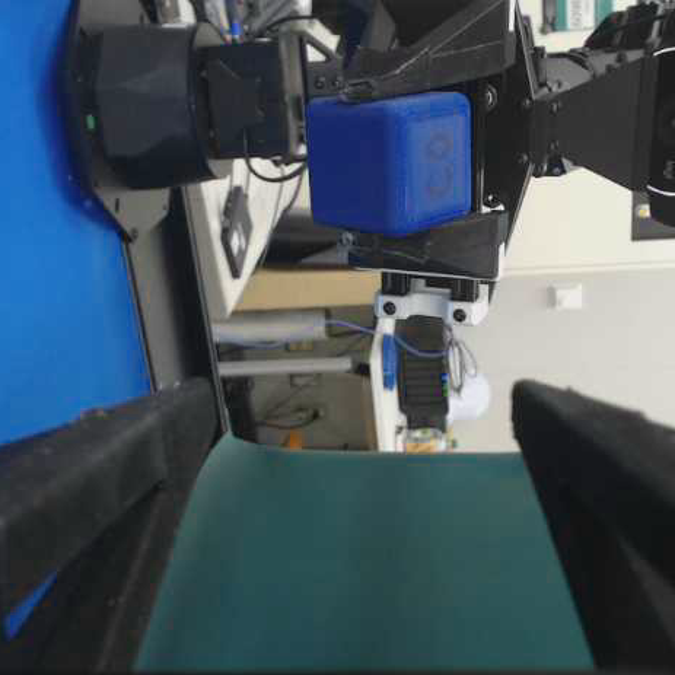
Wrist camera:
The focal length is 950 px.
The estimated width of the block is 52 millimeters.
